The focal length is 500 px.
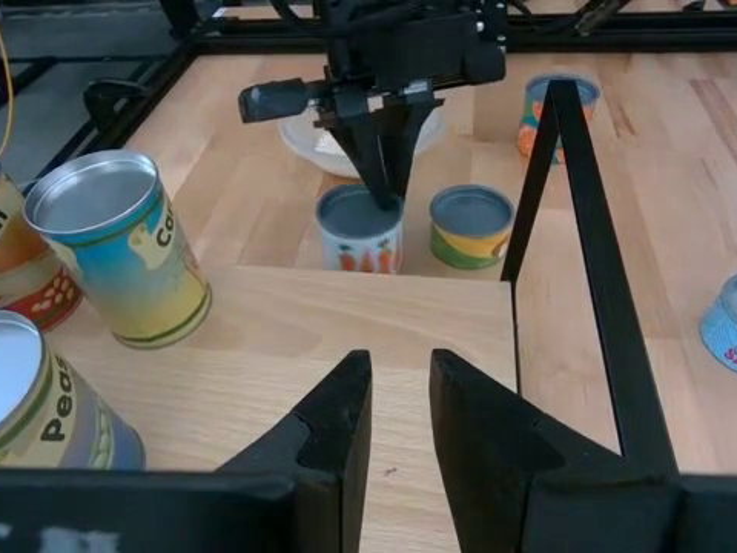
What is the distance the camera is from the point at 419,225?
0.428m

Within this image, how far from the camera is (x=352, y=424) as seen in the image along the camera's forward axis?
2.76 inches

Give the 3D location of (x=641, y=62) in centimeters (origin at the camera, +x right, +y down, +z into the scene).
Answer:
(32.4, -25.5, 60.1)

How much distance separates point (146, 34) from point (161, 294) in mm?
3386

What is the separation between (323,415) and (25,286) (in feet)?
0.961

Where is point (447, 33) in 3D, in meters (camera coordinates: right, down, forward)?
(0.043, -0.134, 0.275)

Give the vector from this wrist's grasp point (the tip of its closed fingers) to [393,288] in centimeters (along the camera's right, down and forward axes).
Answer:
(1.0, -1.3, 21.2)

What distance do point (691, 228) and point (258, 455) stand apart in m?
0.444

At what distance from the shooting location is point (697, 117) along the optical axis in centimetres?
51.4

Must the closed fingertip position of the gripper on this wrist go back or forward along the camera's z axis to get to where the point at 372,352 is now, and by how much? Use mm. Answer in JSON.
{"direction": "forward", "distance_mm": 180}

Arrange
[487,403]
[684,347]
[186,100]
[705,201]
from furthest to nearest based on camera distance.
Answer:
[186,100], [705,201], [684,347], [487,403]

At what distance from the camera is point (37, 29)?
3210 mm

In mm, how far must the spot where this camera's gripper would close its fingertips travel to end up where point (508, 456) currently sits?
47

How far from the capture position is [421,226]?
1.398 ft

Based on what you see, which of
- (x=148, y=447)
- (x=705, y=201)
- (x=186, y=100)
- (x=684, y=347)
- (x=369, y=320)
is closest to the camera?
(x=148, y=447)

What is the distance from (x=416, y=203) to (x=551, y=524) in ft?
1.327

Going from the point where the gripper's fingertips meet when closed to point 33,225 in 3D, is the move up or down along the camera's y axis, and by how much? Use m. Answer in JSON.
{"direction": "up", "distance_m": 0.045}

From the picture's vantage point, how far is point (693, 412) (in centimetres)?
30.1

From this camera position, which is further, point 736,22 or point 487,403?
point 736,22

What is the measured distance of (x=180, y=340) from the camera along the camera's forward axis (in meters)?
0.301

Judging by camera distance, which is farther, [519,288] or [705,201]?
[705,201]

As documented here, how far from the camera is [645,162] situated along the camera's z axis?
1.533 ft

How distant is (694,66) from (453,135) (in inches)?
12.36

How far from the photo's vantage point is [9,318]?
0.635 feet

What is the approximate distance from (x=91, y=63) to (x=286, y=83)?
123.78 inches

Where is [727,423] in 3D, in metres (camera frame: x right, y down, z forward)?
(0.210, 0.086, 0.295)

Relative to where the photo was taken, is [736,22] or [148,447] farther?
[736,22]
